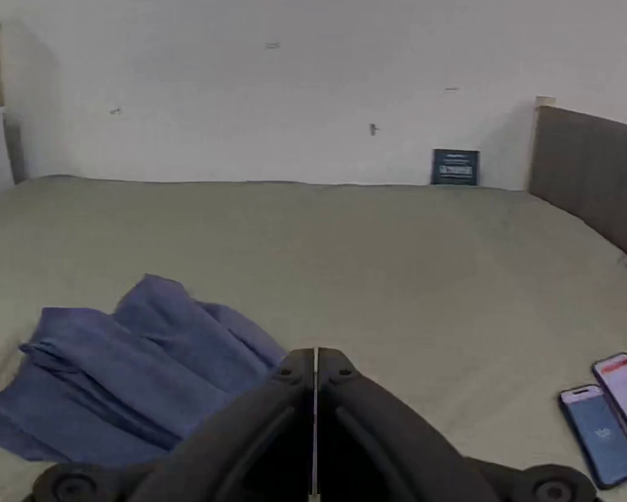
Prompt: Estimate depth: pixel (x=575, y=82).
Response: 94.1cm.

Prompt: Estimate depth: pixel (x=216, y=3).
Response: 92.0cm.

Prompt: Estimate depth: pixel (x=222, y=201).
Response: 98.0cm.

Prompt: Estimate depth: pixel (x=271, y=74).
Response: 103.1cm.

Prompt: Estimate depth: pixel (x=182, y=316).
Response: 46.0cm.

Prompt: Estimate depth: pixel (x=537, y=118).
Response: 95.9cm.

